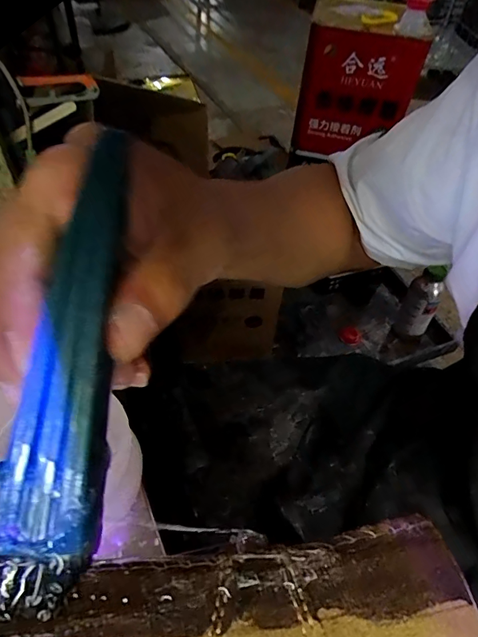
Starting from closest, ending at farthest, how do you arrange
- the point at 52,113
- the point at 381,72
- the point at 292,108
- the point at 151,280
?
1. the point at 151,280
2. the point at 52,113
3. the point at 381,72
4. the point at 292,108

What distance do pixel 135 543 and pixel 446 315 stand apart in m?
1.410

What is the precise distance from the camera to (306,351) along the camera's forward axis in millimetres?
1167

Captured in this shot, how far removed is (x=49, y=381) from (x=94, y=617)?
0.059 metres

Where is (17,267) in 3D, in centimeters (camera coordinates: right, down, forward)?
(-6.3, -1.5, 11.9)

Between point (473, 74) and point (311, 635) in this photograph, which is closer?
point (311, 635)

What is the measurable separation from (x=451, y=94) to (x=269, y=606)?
0.301 m

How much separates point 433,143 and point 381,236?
0.253 feet

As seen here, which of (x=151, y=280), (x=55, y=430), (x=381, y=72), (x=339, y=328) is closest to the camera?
(x=55, y=430)

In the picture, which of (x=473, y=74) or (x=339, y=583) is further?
(x=473, y=74)

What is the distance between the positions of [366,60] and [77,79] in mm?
709

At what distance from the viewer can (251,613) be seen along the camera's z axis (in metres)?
0.114

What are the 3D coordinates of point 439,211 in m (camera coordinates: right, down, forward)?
(0.137, -0.073, 0.286)

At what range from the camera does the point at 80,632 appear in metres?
0.100

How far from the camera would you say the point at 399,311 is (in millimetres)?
1265

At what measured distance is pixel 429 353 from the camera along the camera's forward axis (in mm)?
1125

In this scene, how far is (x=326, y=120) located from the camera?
930mm

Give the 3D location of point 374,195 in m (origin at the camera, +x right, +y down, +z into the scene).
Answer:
(0.101, -0.092, 0.311)

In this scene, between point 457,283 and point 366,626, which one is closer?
point 366,626

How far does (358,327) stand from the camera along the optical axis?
128.1 centimetres

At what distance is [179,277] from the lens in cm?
14.7

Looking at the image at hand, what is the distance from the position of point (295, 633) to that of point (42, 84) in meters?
0.407

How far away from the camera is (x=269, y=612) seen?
115 mm
